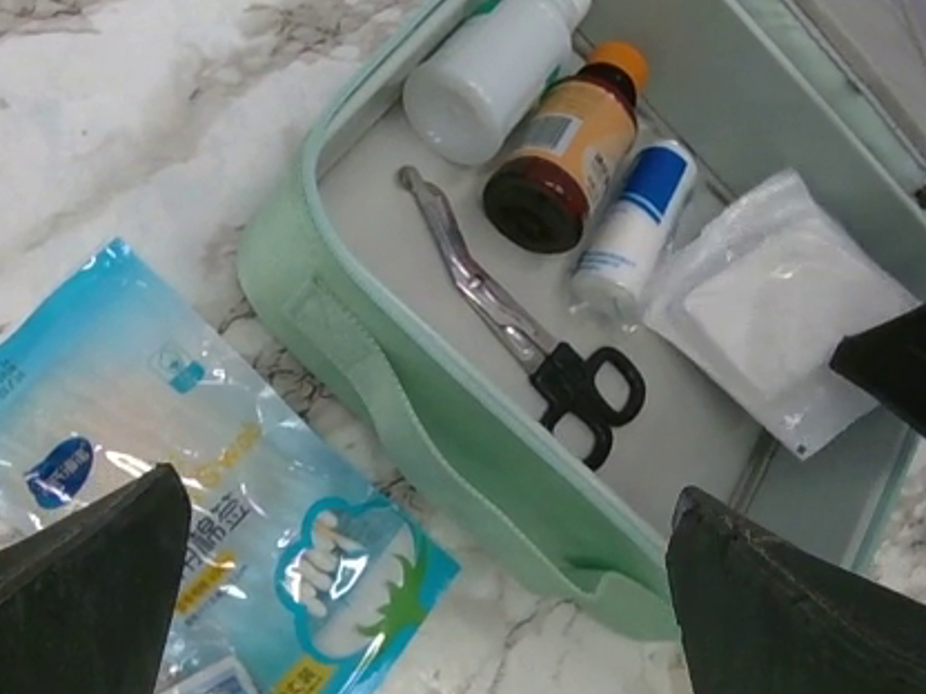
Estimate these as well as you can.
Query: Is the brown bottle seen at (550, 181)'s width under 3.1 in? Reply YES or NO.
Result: YES
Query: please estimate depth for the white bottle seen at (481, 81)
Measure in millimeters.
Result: 334 mm
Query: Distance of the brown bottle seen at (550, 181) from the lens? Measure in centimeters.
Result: 33.9 cm
